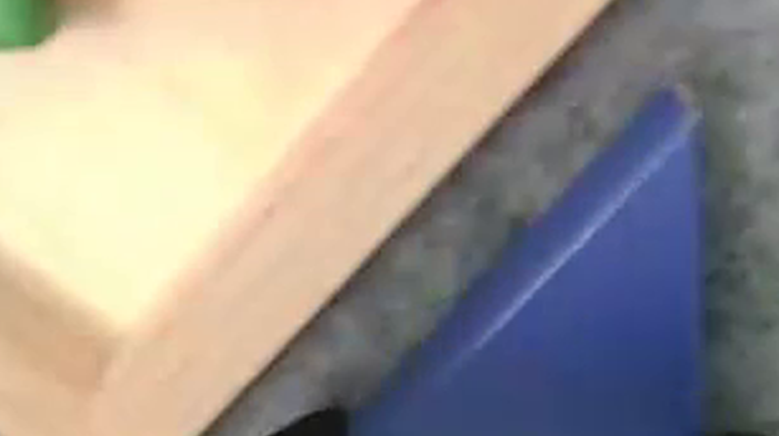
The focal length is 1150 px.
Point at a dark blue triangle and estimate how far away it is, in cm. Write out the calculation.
Pixel: (572, 409)
Edge pixels: (384, 384), (704, 388)
Size in the image = sqrt((704 - 384)^2 + (388 - 384)^2) = 320 px
Real size ≈ 3.0 cm
Distance = focal length * real size / size in the image = 1150 * 3.0 / 320 = 10.8 cm
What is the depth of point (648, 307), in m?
0.10
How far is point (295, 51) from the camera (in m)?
0.10
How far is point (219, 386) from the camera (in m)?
0.10
